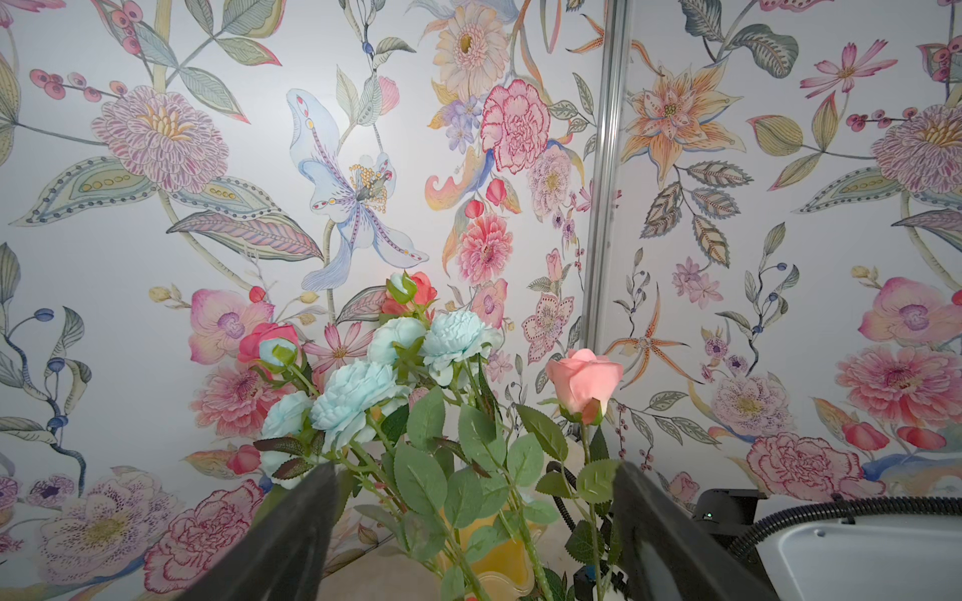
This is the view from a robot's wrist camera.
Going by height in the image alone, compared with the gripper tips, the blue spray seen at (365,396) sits higher.
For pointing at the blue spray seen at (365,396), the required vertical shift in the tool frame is down.
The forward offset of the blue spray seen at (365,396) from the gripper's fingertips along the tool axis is 13.3 centimeters.
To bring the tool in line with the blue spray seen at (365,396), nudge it left.
